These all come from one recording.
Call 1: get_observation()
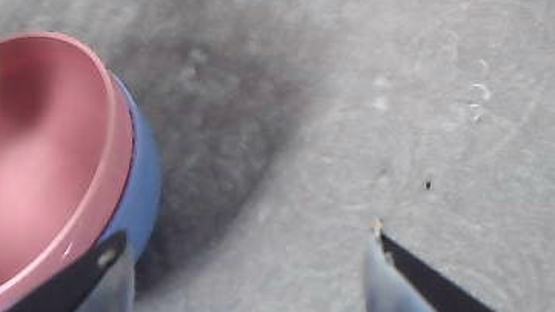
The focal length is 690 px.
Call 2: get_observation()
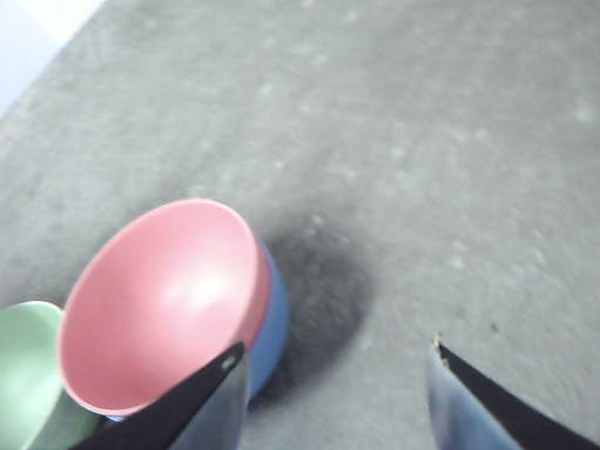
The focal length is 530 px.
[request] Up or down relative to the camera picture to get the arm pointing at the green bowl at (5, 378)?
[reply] down
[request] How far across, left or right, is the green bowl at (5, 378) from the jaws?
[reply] left: 278 millimeters
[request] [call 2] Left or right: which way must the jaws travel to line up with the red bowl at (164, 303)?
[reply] left
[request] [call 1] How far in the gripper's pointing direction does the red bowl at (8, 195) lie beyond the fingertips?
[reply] 229 millimeters
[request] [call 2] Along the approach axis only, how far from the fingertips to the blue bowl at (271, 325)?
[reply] 165 millimeters
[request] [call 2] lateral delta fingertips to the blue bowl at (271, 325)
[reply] left: 39 millimeters
